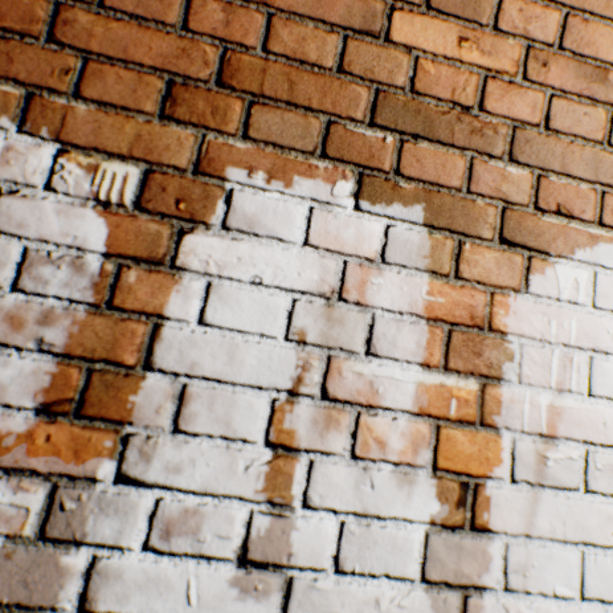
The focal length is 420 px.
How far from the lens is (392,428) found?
778 millimetres

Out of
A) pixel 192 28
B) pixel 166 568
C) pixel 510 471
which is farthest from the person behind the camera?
pixel 192 28

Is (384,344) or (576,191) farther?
(576,191)

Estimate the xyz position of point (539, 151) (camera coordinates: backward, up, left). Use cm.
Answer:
(-88, 34, -51)

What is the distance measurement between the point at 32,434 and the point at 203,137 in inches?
23.3

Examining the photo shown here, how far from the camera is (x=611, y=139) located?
886mm

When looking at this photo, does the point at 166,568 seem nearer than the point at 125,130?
Yes

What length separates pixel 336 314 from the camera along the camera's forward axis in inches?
31.7

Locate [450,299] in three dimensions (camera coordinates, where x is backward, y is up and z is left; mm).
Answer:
(-828, 14, -293)

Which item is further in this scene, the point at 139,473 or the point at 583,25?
the point at 583,25

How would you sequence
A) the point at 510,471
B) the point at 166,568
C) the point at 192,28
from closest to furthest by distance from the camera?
the point at 166,568 < the point at 510,471 < the point at 192,28

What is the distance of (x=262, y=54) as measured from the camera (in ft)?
2.79

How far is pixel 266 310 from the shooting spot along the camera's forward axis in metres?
0.80

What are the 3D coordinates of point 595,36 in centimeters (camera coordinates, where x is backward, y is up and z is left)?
(-88, 61, -65)

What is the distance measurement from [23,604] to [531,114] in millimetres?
1274

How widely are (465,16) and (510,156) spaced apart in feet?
1.04

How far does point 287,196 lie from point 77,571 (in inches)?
28.0

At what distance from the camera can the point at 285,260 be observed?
2.67ft

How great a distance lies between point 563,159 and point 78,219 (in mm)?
990

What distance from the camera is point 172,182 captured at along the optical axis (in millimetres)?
816

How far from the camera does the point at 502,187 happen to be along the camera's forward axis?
0.86 meters

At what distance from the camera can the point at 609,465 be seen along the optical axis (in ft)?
2.62

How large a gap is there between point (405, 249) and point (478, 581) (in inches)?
24.5
